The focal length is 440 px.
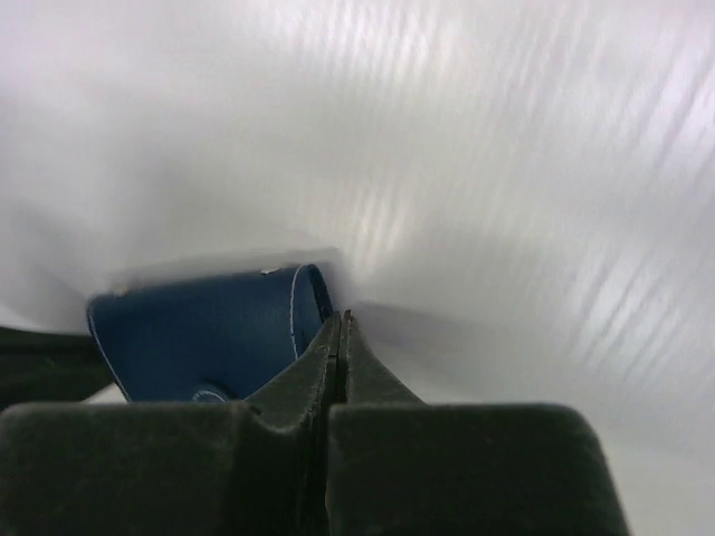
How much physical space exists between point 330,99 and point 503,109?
2.06 inches

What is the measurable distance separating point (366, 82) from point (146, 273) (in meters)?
0.12

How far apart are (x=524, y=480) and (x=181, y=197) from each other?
0.539 ft

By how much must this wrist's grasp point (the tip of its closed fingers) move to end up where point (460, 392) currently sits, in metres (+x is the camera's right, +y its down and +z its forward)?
(0.042, 0.024, 0.008)

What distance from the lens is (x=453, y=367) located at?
0.15m

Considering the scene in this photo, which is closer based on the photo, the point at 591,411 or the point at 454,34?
the point at 454,34

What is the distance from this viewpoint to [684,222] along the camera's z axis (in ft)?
0.39

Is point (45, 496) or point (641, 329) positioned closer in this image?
point (45, 496)

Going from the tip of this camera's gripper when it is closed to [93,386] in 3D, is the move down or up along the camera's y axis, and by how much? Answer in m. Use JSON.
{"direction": "down", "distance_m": 0.030}

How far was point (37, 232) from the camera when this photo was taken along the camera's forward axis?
0.657 ft

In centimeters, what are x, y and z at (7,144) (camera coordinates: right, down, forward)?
(-15.3, -5.4, 18.7)

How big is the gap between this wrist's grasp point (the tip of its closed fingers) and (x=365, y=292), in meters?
0.02

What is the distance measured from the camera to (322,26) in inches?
5.11

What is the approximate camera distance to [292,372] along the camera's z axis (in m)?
0.10

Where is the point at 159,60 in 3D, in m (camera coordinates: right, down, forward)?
(-0.070, -0.073, 0.151)

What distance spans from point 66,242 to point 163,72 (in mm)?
97

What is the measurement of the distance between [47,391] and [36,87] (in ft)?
0.39

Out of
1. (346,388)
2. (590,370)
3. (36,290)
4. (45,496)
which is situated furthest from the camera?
(36,290)

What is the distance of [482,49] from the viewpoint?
0.390 ft

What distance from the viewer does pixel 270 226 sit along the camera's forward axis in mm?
159

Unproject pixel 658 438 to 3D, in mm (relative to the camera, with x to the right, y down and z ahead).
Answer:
(96, 54, 140)

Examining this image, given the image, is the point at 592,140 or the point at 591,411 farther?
the point at 591,411

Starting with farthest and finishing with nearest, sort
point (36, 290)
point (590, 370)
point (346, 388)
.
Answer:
point (36, 290) > point (590, 370) > point (346, 388)

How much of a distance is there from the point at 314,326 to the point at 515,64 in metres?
0.10

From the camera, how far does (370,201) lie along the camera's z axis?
144 mm

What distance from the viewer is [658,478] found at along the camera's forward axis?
14.5 cm

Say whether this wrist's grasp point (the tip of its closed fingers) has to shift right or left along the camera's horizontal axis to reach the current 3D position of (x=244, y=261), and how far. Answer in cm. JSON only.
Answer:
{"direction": "left", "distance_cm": 3.9}
